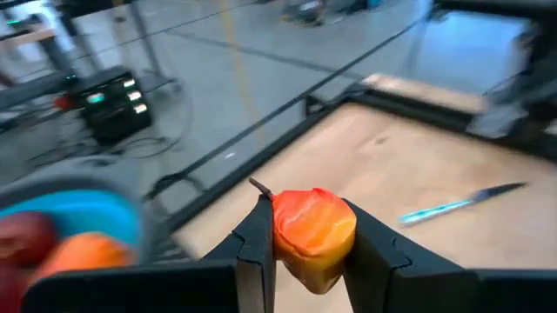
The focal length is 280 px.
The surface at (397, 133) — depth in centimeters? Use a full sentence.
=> Along the camera's viewing axis, the surface at (397, 133) is 59 centimetres out.
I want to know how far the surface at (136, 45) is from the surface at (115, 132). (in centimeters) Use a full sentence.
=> The distance from the surface at (136, 45) to the surface at (115, 132) is 199 centimetres.
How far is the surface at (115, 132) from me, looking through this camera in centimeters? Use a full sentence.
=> Along the camera's viewing axis, the surface at (115, 132) is 220 centimetres out.
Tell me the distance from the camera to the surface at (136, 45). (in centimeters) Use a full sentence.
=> The surface at (136, 45) is at a depth of 362 centimetres.
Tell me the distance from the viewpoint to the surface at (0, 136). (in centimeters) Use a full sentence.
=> In camera coordinates, the surface at (0, 136) has a depth of 240 centimetres.
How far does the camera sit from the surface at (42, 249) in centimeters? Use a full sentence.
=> The camera sees the surface at (42, 249) at a depth of 22 centimetres.
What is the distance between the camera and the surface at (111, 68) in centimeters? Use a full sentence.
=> The camera sees the surface at (111, 68) at a depth of 215 centimetres.
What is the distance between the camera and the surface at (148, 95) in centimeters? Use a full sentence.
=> The surface at (148, 95) appears at a camera distance of 287 centimetres.
